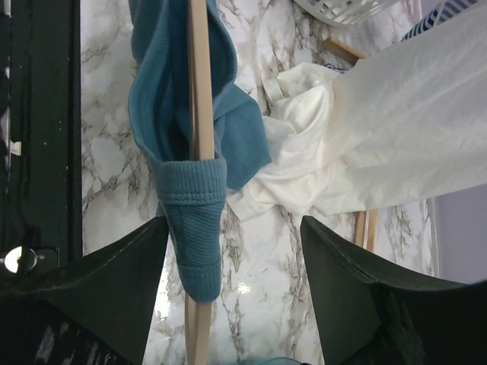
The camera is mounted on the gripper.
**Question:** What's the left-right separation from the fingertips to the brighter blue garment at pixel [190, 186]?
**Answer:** 17 millimetres left

